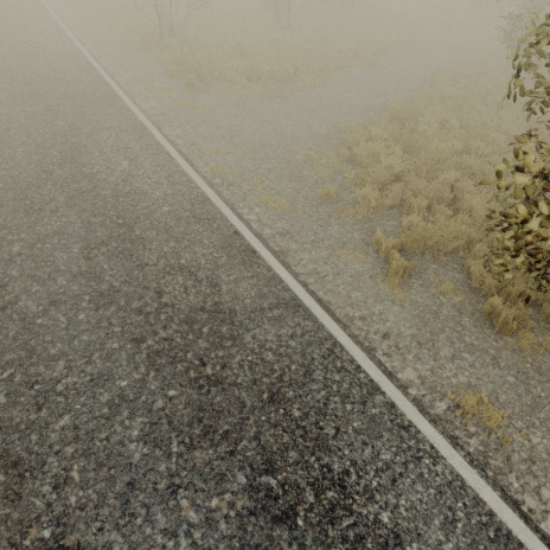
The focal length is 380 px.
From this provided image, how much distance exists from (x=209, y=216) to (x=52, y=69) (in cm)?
878

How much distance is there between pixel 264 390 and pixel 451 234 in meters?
4.23

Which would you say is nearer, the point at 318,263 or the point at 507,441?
the point at 507,441

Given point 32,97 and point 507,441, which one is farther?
point 32,97

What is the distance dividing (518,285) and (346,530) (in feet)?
14.5

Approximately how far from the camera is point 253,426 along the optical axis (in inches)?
156

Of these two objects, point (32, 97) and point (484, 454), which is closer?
point (484, 454)

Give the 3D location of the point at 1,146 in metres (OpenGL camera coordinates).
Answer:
(-5.29, 2.52, -8.08)

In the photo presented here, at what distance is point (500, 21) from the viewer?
24.2 meters

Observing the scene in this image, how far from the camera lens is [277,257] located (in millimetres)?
6131

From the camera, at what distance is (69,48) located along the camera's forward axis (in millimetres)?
13656

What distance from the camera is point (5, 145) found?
26.6 ft

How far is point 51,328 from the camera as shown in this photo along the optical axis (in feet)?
15.7

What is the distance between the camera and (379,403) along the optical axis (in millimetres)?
4216

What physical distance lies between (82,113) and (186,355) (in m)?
7.79

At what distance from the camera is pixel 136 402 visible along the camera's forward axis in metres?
4.12

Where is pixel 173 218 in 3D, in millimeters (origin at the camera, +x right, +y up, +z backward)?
(-1669, 946, -6631)

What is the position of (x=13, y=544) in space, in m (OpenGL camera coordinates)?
(-2.03, -2.13, -3.21)

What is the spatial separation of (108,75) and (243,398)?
11667 millimetres

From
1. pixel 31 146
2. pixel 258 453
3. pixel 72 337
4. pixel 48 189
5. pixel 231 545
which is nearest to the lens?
pixel 231 545

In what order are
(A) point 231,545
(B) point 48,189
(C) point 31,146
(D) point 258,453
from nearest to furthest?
1. (A) point 231,545
2. (D) point 258,453
3. (B) point 48,189
4. (C) point 31,146

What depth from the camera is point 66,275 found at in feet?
18.0

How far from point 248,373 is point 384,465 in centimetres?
175
